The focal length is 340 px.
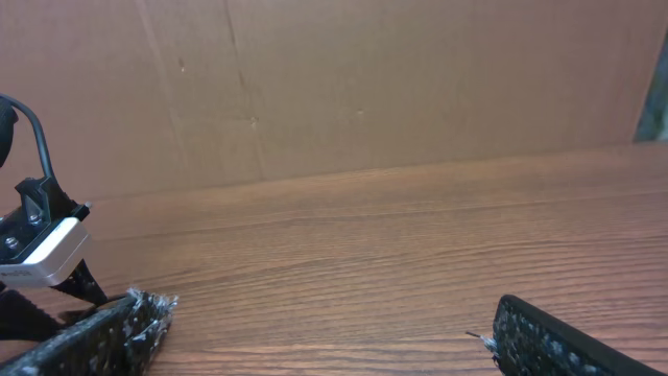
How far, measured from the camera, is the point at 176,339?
12.88 inches

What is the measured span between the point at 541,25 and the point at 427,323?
492 millimetres

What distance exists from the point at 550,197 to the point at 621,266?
14.5cm

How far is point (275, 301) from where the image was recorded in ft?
1.173

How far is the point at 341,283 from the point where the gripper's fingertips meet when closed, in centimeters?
28.3

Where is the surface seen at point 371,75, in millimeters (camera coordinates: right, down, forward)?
(66, -185, 566)

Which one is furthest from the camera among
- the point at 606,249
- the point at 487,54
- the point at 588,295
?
the point at 487,54

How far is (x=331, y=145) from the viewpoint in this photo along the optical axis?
0.621 metres

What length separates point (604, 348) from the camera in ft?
0.209

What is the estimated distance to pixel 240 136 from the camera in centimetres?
62.2

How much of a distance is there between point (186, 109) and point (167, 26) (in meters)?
0.135

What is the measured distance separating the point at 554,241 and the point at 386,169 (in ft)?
0.973

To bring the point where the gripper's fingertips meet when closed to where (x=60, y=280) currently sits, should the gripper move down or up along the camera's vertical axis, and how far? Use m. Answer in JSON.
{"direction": "down", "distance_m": 0.027}

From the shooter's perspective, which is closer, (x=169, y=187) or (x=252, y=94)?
(x=252, y=94)

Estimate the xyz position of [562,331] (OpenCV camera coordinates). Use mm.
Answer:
(48, 30, 70)

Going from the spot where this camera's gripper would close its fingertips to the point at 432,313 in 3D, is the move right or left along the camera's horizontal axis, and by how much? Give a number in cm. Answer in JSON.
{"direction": "right", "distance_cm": 9.5}

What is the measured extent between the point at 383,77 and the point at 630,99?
0.415 metres

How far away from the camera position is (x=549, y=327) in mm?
72

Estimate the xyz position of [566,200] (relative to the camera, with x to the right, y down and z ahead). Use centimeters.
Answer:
(31.8, 1.8, 45.5)

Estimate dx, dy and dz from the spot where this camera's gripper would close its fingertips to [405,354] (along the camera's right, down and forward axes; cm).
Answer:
(6.2, 10.5, 18.6)

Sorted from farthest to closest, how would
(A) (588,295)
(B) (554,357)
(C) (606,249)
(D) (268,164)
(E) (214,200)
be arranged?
(D) (268,164), (E) (214,200), (C) (606,249), (A) (588,295), (B) (554,357)

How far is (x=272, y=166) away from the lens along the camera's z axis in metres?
0.644

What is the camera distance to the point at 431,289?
342mm

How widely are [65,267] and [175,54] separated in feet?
1.463

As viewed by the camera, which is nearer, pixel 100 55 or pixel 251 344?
pixel 251 344

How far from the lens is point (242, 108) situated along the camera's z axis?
0.600 meters

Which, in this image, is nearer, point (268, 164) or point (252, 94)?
point (252, 94)
